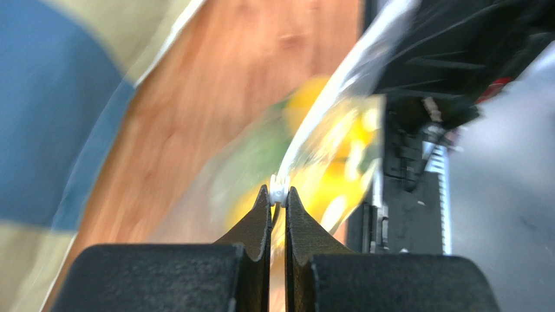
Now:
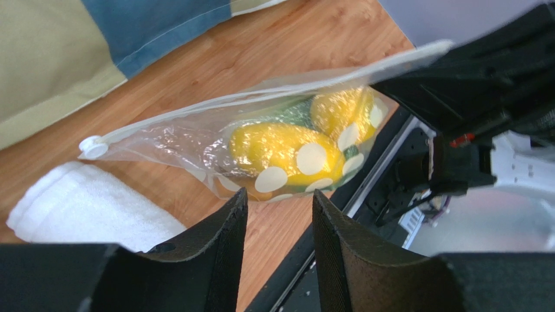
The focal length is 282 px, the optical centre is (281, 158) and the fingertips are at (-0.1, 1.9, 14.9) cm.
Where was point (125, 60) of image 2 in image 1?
[56, 220]
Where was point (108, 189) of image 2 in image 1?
out of view
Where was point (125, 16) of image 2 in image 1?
[21, 182]
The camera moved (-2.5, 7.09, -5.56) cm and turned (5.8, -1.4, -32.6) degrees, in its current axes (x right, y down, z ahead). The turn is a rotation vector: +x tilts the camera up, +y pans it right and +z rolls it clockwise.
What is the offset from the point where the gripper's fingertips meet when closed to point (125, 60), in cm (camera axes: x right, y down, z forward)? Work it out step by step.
In image 1: (56, 220)
Lens distortion: small
Without the rotation = (56, 220) rotated by (-5.8, 1.4, 32.6) degrees = (60, 119)
Parallax in x = 60 − 125 = -65 px
Pixels from centre = 60 − 281 = -221 px
Depth = (focal length × move right − pixels from centre × move ahead) / parallax = (282 × (-2.5) − (-221) × (-5.56)) / (-65) = (-705 − 1228.76) / (-65) = -1933.76 / (-65) = 29.8 cm
Right of the camera ≈ -16.7 cm
Down from the camera ≈ -10.5 cm
From the fingertips = (right, down, depth) − fingertips = (-16.7, -10.5, 29.8) − (-0.1, 1.9, 14.9) = (-16.6, -12.4, 14.9) cm
Is that point where the fingertips would close? no
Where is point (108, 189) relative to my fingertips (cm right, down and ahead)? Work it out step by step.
In image 1: out of view, so can't triangulate
Depth by eye ≈ 28.2 cm
Right of the camera ≈ -17.5 cm
Down from the camera ≈ 3.1 cm
From the fingertips = (right, down, depth) − fingertips = (-17.5, 3.1, 28.2) − (-0.1, 1.9, 14.9) = (-17.4, 1.2, 13.3) cm
Is that point where the fingertips would close? no
